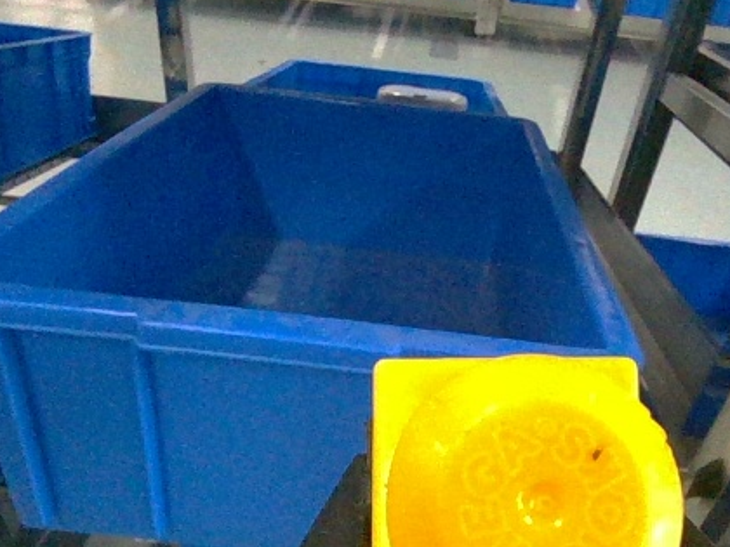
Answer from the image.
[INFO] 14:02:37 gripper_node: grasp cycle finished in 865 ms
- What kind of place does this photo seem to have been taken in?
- An industrial space with metal racks
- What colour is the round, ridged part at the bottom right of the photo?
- Bright yellow
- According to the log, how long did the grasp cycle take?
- 865 ms
- Which is nearer to us in this shot, the point at (299, 283) or the point at (119, 349)? Format: JSON
- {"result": "point at (119, 349)"}
- The spot near (522, 539) vs the blue bin near (272, 266): is the first one nearer the camera? Format: JSON
- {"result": true}
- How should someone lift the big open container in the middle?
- Hold its rim on opposite sides and keep it level
